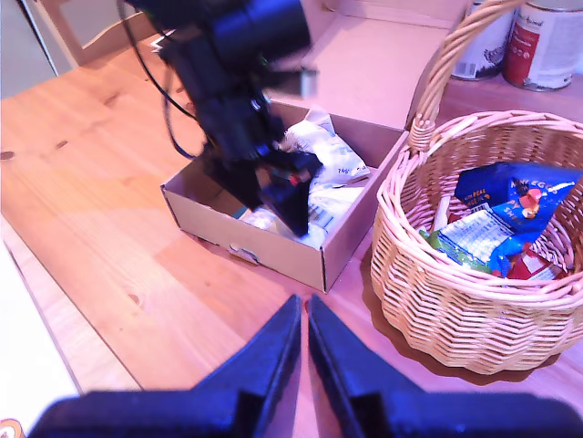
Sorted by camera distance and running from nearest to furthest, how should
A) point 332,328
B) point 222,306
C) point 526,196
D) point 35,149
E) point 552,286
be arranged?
1. point 332,328
2. point 552,286
3. point 526,196
4. point 222,306
5. point 35,149

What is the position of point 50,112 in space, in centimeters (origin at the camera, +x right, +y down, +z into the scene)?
(-43.0, -18.9, 72.1)

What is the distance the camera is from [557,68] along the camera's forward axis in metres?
0.605

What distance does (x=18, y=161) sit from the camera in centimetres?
61.8

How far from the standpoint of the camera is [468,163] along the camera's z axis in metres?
0.410

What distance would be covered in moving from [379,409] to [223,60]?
1.018ft

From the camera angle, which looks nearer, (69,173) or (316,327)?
(316,327)

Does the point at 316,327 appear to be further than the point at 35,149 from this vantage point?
No

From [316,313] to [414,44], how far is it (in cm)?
52.2

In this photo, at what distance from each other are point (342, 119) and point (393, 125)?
0.208ft

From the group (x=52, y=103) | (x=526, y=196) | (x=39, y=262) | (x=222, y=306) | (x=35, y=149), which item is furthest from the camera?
(x=52, y=103)

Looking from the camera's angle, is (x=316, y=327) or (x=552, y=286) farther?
(x=552, y=286)

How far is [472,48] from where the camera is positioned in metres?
0.633

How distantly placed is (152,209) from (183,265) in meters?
0.111

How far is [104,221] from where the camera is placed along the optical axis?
0.505m

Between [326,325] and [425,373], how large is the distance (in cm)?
26.6

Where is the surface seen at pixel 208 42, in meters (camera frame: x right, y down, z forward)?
(-0.068, -0.136, 0.316)

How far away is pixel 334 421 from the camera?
0.086 metres

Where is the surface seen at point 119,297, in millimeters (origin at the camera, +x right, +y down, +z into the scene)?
(-180, 77, 419)

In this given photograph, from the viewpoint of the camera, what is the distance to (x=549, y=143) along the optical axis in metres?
0.373

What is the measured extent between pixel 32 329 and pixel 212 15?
1.095 ft

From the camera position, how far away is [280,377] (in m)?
0.086

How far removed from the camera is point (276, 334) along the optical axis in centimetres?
10.2
